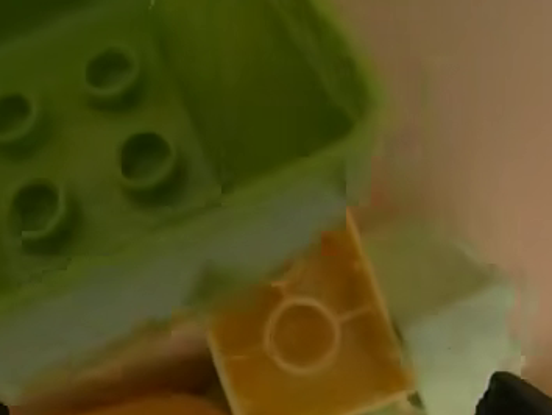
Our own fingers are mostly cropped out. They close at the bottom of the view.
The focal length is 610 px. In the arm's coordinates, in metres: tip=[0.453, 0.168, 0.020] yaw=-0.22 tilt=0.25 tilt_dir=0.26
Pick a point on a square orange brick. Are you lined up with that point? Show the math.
Square orange brick: at (307, 339)
Going straight down, the gripper lands at: (221, 359)
Offset right in the image: about 0.016 m
Offset up in the image: about 0.003 m
Image right, in the arm's axes = (cos(yaw), sin(yaw)) = (cos(-0.22), sin(-0.22)) = (0.976, -0.218)
Image up, in the arm's axes = (-sin(yaw), cos(yaw)) = (0.218, 0.976)
Move = offset right * image right + offset up * image up = 0.016 * (0.976, -0.218) + 0.003 * (0.218, 0.976) = (0.016, -0.001) m
Goal = tip + move = (0.453, 0.168) + (0.016, -0.001) = (0.469, 0.167) m
Length of the move = sqrt(0.016^2 + (-0.001)^2) = 0.016 m
Lined up (within 0.02 m)? 0.016 < 0.02, so yes
